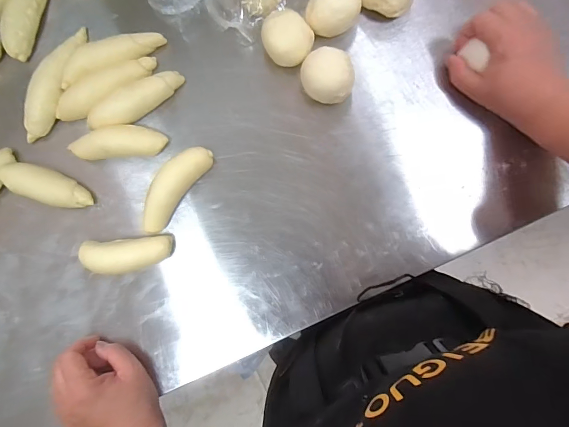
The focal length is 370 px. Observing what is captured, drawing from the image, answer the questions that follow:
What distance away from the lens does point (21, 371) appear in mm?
389

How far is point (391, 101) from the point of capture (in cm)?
41.9

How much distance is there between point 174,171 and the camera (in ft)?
1.248

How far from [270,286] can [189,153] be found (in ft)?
0.548

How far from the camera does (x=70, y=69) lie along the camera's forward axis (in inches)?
15.95

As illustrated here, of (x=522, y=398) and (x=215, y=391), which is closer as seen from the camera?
(x=522, y=398)

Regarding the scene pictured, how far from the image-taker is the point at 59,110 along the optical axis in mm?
409

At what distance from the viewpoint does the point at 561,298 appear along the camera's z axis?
1324mm

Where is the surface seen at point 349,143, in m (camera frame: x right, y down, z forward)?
(0.071, -0.077, 0.415)

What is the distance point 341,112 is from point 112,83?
0.265 m

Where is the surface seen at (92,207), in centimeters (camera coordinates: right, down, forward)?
(-22.1, -0.7, 40.9)

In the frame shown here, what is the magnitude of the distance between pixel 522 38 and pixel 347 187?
21.3 centimetres

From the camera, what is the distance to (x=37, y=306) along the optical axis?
0.391 m

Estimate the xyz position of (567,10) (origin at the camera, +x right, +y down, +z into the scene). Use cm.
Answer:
(30.8, -22.2, 43.1)

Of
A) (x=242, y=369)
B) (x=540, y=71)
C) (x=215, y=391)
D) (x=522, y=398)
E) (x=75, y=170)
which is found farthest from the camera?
(x=215, y=391)

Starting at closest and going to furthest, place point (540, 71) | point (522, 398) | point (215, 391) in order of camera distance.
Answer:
point (522, 398) → point (540, 71) → point (215, 391)

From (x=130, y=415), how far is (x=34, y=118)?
0.346 meters

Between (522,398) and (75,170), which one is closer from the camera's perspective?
(522,398)

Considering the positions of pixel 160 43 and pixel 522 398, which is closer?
pixel 522 398

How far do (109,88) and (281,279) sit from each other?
0.970ft

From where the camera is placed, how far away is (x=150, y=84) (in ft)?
1.303

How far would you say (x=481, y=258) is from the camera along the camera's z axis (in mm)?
1219

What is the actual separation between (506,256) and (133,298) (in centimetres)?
127.8
